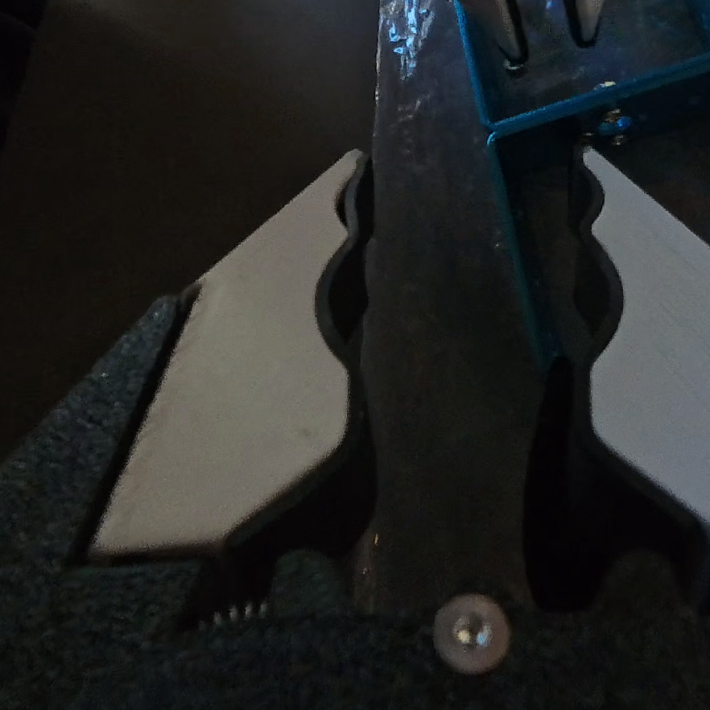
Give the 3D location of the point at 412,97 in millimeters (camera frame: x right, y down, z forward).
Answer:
(16, -73, 171)

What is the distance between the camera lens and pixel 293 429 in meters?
0.079

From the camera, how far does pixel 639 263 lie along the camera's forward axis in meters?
0.090

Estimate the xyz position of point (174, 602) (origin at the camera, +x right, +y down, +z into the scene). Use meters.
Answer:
(-0.015, 0.020, 0.068)

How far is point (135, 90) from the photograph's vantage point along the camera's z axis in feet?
0.718

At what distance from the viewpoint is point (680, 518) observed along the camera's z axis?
64 millimetres

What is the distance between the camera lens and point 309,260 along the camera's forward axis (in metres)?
0.101

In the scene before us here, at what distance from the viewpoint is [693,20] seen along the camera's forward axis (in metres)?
0.134

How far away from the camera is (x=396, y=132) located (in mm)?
173

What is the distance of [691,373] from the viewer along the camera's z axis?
75mm

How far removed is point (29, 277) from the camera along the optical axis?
0.752 feet
